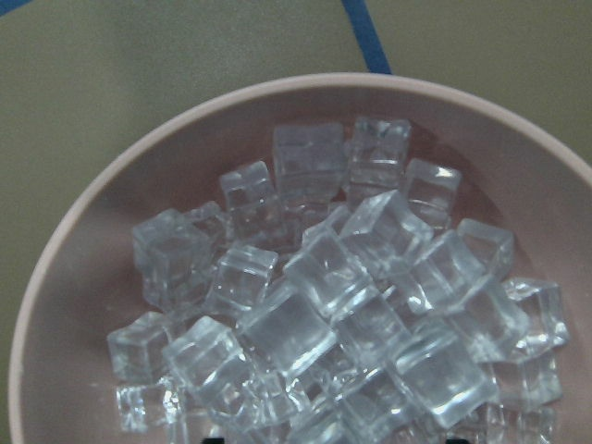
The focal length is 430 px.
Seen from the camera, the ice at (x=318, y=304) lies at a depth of 0.153 m.
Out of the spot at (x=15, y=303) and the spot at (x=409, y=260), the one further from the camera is the spot at (x=15, y=303).
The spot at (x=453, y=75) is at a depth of 0.210 m.
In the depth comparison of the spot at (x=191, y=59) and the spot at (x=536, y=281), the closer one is the spot at (x=536, y=281).
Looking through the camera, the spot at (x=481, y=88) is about 0.209 m away.
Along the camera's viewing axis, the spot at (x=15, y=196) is 0.227 m out.
